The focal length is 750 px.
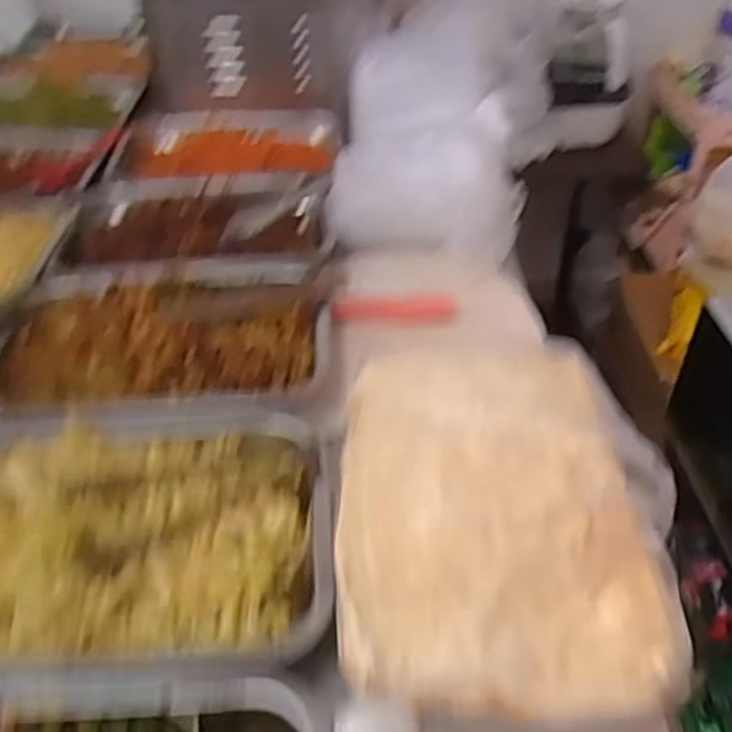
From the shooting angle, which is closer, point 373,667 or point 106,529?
point 373,667

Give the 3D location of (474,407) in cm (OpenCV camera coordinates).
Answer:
(7.7, 2.9, 53.4)

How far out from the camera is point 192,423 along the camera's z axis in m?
0.571

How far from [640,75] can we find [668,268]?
1.295 feet

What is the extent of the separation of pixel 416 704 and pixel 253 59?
2.751ft

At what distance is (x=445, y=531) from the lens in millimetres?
465

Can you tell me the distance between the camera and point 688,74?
1.485 meters

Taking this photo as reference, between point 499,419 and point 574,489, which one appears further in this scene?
point 499,419

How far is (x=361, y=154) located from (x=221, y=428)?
0.374 metres

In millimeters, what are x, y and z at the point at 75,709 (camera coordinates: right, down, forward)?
(-159, 188, 412)

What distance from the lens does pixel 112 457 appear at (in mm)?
546

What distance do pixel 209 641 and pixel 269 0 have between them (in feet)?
2.603

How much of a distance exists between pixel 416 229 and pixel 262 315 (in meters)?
0.229

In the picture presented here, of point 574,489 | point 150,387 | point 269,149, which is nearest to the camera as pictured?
point 574,489

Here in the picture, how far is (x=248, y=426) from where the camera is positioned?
22.71 inches

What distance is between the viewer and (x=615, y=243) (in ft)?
5.680

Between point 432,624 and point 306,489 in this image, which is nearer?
point 432,624

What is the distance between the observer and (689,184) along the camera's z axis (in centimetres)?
150.3

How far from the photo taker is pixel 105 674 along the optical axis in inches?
16.63

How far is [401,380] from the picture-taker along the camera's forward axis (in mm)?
564

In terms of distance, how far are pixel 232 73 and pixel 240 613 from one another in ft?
2.511

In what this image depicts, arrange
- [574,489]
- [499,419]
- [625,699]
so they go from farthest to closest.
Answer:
1. [499,419]
2. [574,489]
3. [625,699]

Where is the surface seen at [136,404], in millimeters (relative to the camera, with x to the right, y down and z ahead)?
(-178, 30, 586)
